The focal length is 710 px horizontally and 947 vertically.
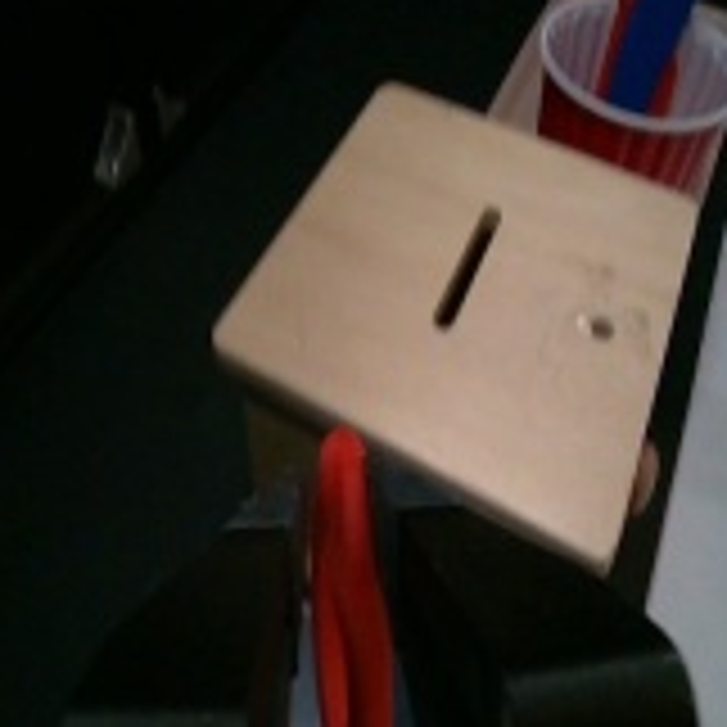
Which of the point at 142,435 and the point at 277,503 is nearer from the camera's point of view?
the point at 277,503

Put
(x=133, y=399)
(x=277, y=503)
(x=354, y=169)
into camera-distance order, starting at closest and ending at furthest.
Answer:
1. (x=277, y=503)
2. (x=354, y=169)
3. (x=133, y=399)

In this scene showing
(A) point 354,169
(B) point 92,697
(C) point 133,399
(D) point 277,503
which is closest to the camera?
(B) point 92,697

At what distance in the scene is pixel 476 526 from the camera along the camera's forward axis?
108 mm

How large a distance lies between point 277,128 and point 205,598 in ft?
1.363

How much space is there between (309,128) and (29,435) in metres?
0.235

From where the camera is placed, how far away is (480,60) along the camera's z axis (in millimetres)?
518

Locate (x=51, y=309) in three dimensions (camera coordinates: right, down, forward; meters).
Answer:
(-0.182, -0.024, 0.403)

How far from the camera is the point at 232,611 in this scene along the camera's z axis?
88 mm

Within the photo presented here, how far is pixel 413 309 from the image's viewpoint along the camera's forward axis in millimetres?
230

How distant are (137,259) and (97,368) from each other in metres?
0.064

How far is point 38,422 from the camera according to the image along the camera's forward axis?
0.360 metres

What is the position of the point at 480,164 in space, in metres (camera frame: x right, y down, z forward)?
(0.044, -0.056, 0.269)

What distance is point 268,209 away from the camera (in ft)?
1.442

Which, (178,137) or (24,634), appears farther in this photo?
(178,137)

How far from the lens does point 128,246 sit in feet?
1.398

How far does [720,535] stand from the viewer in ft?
1.050

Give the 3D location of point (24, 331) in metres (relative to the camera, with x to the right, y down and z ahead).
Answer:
(-0.195, -0.014, 0.395)

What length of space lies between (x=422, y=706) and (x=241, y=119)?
0.415 m

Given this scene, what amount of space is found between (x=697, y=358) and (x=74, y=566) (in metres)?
0.318

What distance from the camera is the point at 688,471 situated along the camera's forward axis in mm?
336

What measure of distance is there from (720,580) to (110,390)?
0.987ft
